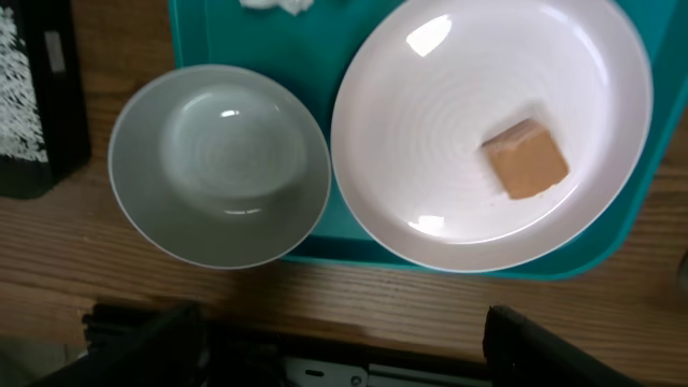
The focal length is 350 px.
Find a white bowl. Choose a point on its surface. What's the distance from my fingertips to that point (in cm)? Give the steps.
Where the fingertips would meet: pixel (341, 318), depth ≈ 9.5 cm
White bowl: pixel (218, 157), depth ≈ 23.4 cm
Forward = object depth − fingertip depth = 23.4 − 9.5 = 13.9 cm
Right of the fingertips ≈ -8.3 cm
Down from the fingertips ≈ -5.8 cm
Distance = √(forward² + right² + down²) = √(13.9² + (-8.3)² + (-5.8)²) = 17.2 cm
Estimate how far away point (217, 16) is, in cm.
21.3
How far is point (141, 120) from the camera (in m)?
0.187
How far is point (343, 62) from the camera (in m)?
0.219
